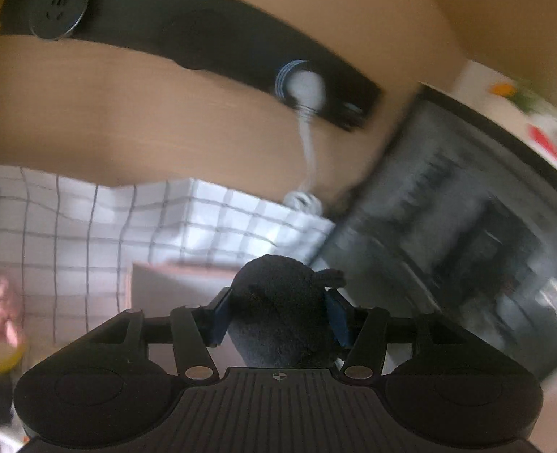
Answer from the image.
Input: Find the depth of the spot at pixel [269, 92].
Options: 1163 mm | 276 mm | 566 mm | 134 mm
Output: 276 mm
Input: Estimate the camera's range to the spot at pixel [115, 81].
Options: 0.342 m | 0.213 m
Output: 0.213 m
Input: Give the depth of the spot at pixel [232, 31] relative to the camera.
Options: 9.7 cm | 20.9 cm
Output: 20.9 cm
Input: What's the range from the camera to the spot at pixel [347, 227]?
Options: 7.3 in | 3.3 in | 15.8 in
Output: 15.8 in
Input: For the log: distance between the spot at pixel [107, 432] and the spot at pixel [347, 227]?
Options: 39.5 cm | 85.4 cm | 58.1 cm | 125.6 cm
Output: 39.5 cm
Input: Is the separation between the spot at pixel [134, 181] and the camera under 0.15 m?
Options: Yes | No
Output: No
